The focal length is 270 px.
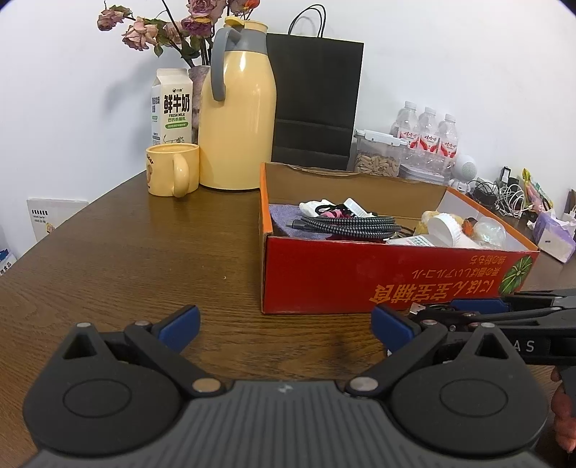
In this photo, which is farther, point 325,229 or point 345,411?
point 325,229

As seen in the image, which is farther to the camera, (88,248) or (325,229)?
(88,248)

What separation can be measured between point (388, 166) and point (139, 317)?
0.55 metres

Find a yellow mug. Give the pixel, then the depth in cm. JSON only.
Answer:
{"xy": [172, 169], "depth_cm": 39.0}

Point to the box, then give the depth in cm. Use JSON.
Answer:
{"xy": [360, 280], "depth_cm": 19.8}

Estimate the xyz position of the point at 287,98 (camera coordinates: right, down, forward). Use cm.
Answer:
(0.2, -30.5, 52.3)

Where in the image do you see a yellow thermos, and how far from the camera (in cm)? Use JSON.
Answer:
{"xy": [237, 118], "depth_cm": 40.9}

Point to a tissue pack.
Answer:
(554,237)

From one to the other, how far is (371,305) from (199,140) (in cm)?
40.0

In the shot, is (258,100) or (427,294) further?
(258,100)

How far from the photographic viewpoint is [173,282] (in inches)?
9.21

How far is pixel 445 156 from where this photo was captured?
606 millimetres

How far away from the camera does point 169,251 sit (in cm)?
27.7

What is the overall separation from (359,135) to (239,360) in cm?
51.1

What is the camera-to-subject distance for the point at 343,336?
0.20m

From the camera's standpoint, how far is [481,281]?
0.22 meters

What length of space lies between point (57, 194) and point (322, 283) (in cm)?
107.3

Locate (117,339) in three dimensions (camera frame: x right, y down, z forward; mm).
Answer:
(-63, 37, 82)

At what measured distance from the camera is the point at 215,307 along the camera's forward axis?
21.3 centimetres

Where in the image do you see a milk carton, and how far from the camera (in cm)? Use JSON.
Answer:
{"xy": [172, 104], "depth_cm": 46.3}

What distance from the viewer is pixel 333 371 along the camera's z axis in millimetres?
167

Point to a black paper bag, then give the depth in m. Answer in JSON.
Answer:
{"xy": [316, 100], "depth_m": 0.518}

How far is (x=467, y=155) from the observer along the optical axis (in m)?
0.61
